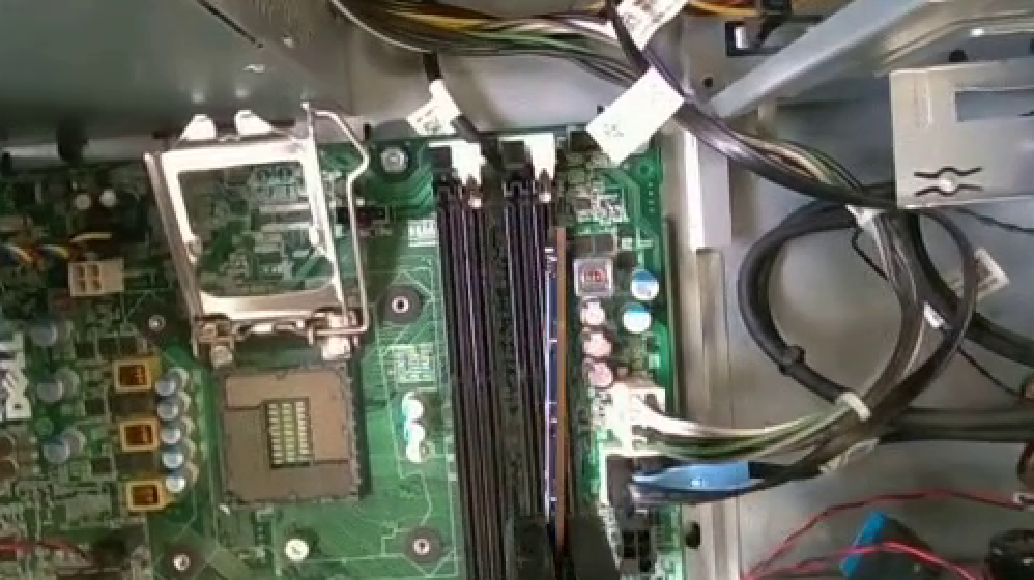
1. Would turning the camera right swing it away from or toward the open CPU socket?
away from
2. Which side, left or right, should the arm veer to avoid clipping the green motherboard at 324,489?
right
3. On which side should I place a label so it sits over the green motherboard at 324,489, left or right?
left
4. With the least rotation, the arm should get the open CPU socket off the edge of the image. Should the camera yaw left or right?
right
